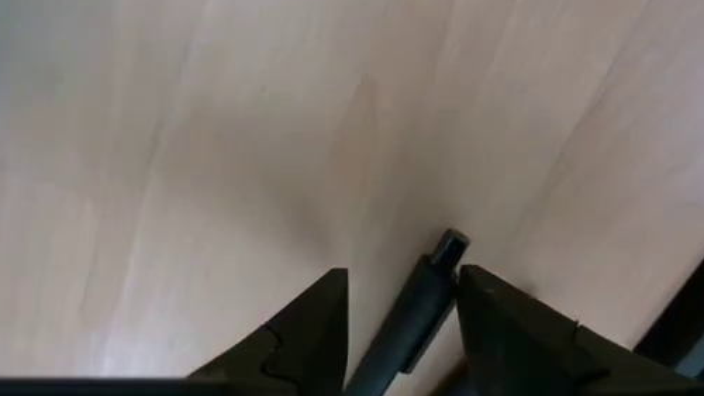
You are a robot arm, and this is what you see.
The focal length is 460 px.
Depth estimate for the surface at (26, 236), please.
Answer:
4.6 in.
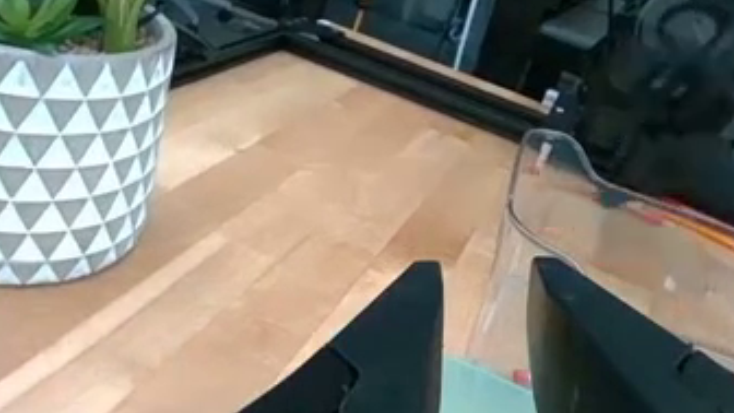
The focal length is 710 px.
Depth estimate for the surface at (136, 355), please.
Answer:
13.4 in.
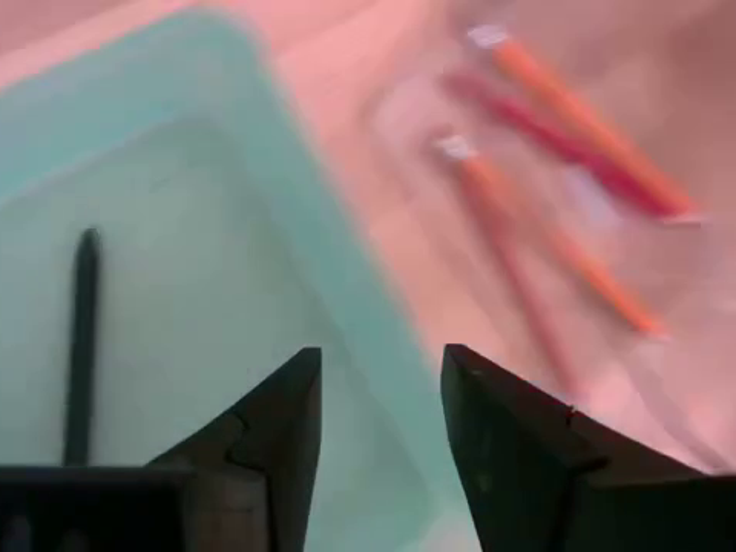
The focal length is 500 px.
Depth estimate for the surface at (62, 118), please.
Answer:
7.6 in.
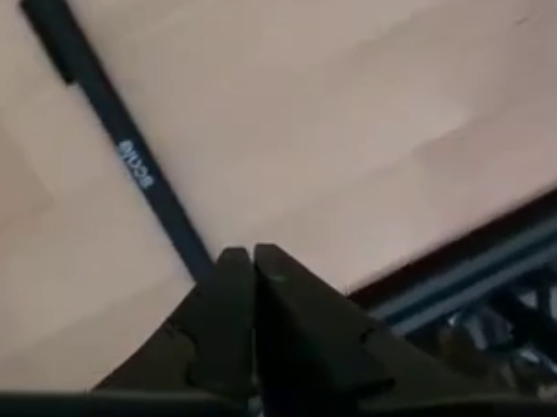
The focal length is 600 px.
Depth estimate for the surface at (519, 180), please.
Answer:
10.2 in.
